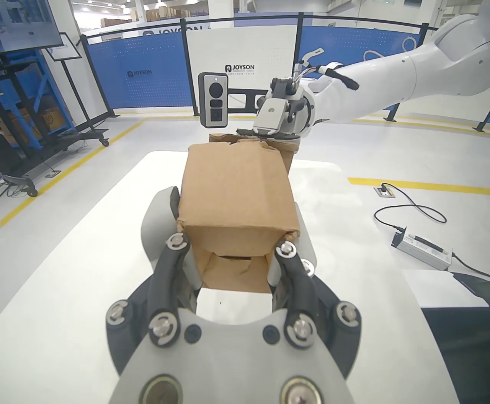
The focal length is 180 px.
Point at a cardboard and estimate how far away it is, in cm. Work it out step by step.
Pixel: (237, 208)
Edges: (178, 209), (298, 219)
Span in pixels = sqrt((298 - 178)^2 + (219 - 209)^2) = 120 px
Physical span: about 6.6 cm
Distance from the camera = focal length * physical span / span in pixels = 180 * 6.6 / 120 = 9.9 cm
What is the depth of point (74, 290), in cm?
25.7
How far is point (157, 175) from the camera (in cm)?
48.8
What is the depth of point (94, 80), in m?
2.638
